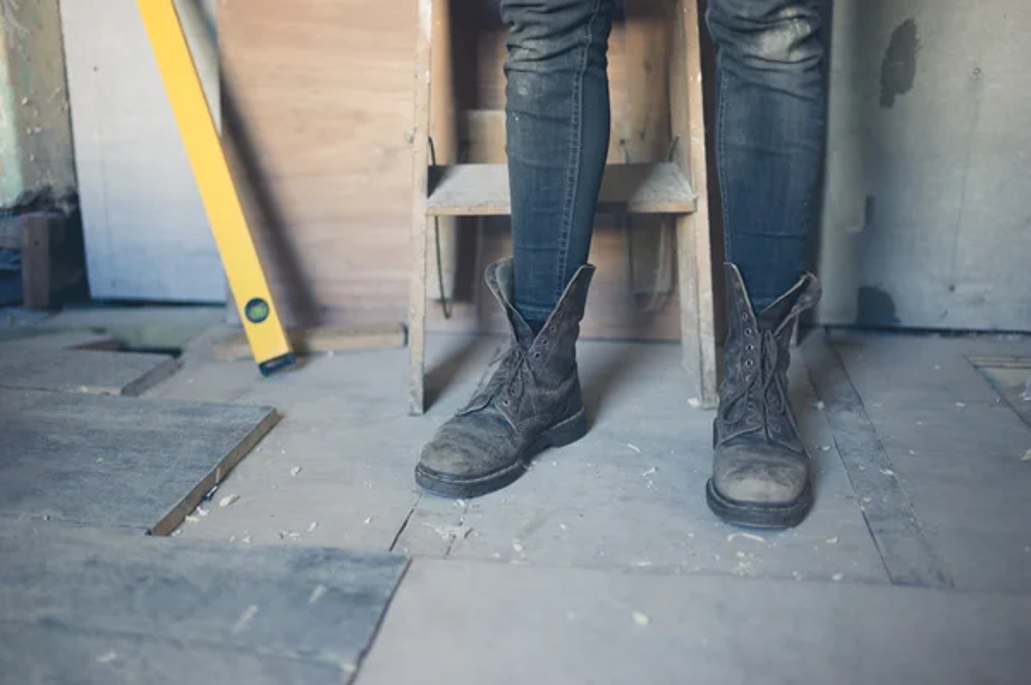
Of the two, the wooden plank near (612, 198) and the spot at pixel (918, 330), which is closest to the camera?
Pretty sure it's the wooden plank near (612, 198).

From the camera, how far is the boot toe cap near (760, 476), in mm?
Depth: 1620mm.

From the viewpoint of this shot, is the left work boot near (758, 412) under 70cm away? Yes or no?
no

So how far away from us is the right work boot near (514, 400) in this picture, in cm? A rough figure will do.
The camera is 177cm from the right work boot near (514, 400).

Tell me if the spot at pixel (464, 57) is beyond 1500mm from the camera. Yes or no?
yes

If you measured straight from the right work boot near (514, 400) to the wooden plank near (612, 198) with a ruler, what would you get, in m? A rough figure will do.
The distance is about 0.32m.

